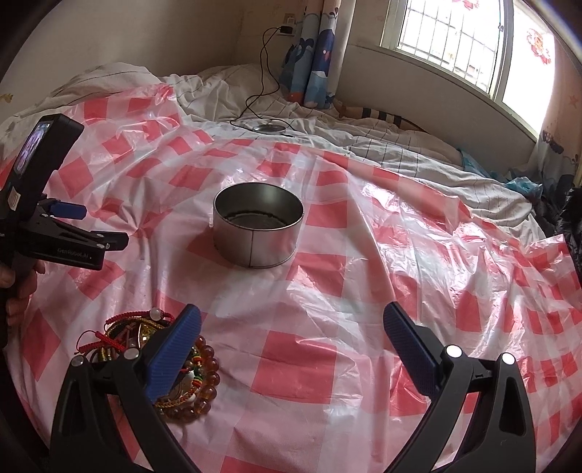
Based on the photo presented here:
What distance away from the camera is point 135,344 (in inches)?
4.69

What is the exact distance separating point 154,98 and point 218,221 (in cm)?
42.4

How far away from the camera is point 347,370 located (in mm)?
148

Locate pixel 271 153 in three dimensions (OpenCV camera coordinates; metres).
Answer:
(-0.044, -0.191, 0.444)

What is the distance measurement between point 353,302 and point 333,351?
57mm

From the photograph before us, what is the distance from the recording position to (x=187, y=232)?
24.4cm

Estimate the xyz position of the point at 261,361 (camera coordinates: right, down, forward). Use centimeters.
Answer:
(-2.3, 8.9, 15.2)

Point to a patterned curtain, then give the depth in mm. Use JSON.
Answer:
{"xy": [312, 54], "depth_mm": 653}

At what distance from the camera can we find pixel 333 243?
269mm

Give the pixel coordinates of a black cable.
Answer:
(266, 70)

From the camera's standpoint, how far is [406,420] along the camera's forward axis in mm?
111

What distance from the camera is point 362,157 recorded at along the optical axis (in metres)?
0.610

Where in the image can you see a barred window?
[451, 32]

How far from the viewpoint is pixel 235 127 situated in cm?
60.7

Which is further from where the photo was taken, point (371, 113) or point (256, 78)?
point (371, 113)

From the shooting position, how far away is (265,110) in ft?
2.387

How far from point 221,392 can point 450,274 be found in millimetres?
299

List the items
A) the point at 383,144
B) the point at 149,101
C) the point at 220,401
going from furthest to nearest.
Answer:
the point at 383,144
the point at 149,101
the point at 220,401

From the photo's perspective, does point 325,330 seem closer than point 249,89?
Yes

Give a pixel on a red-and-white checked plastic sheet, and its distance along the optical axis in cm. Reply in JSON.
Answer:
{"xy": [327, 276], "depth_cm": 22.8}

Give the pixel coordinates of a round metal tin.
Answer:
[256, 226]

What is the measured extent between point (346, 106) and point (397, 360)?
3.441ft
